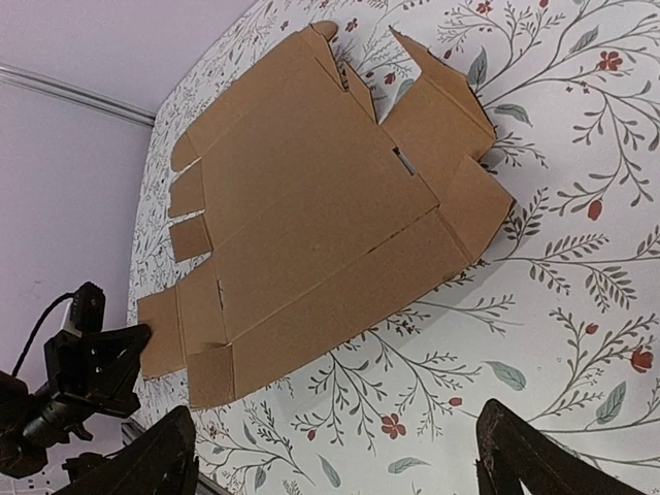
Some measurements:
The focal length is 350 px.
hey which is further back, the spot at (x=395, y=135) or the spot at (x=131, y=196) The spot at (x=131, y=196).
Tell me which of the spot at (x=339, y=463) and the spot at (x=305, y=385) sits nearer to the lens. The spot at (x=339, y=463).
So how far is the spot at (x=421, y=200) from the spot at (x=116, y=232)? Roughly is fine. 0.73 metres.
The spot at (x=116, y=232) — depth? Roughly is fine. 0.69 metres.
